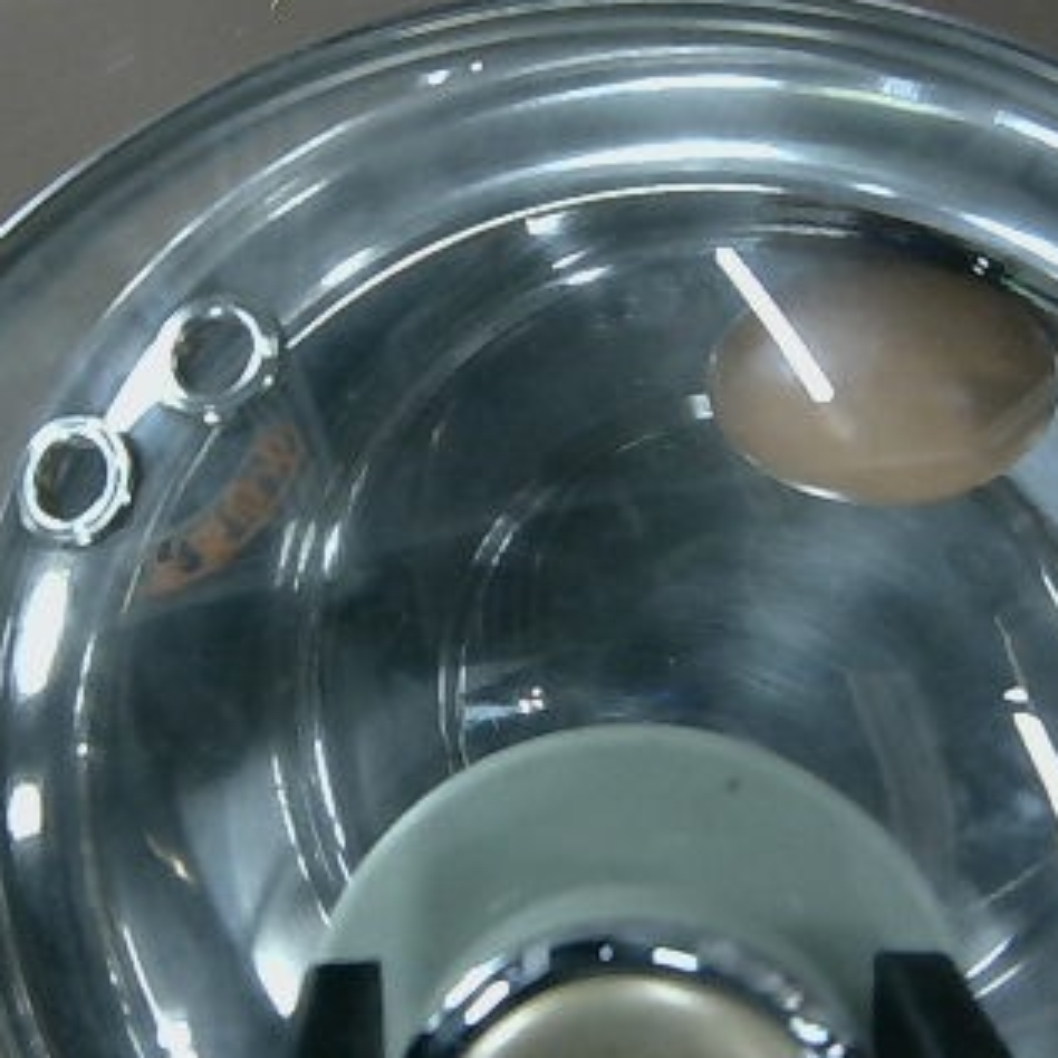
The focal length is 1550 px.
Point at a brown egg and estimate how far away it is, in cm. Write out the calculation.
Location: (885, 380)
Opposite edges: (711, 372), (1055, 386)
Size in pixels = sqrt((1055 - 711)^2 + (386 - 372)^2) = 344 px
Actual size ≈ 4.8 cm
Depth = focal length * actual size / size in pixels = 1550 * 4.8 / 344 = 21.6 cm
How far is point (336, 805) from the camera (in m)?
0.244
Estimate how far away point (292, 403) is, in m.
0.224
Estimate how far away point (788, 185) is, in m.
0.202
